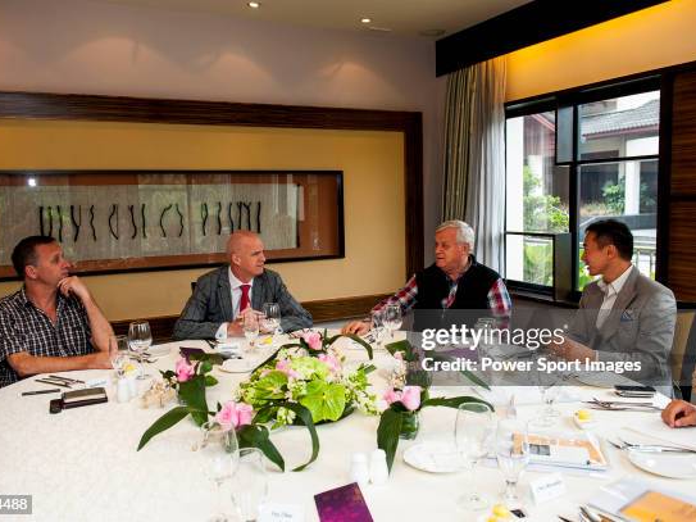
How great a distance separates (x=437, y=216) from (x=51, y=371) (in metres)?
3.56

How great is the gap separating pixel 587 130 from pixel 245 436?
11.8 ft

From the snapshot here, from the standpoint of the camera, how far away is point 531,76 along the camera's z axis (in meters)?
4.36

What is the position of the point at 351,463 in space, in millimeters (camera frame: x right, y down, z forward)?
(9, 496, 1377)

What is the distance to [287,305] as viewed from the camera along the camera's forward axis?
333 centimetres

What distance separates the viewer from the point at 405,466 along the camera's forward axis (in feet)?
4.73

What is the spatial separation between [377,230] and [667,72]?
2.39 metres

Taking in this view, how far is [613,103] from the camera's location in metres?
3.88

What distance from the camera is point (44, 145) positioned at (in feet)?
12.1

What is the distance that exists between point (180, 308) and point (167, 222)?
65 cm

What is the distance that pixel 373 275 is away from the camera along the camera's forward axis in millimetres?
4928

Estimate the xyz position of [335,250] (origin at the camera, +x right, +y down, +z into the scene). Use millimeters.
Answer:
(-109, -87, 4741)

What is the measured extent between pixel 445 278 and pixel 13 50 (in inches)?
122

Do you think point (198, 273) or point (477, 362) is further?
point (198, 273)

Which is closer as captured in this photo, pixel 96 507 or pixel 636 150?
pixel 96 507

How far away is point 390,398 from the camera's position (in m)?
1.57

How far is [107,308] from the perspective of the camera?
12.9 feet

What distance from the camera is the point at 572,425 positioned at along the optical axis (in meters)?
1.69

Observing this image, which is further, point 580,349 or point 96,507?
point 580,349

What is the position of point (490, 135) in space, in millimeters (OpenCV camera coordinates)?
(1130, -998, 4494)

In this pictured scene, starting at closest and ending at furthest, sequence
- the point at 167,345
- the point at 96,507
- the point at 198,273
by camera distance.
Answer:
1. the point at 96,507
2. the point at 167,345
3. the point at 198,273

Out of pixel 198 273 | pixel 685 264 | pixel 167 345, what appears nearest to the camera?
pixel 167 345

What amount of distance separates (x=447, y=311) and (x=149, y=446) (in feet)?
6.86
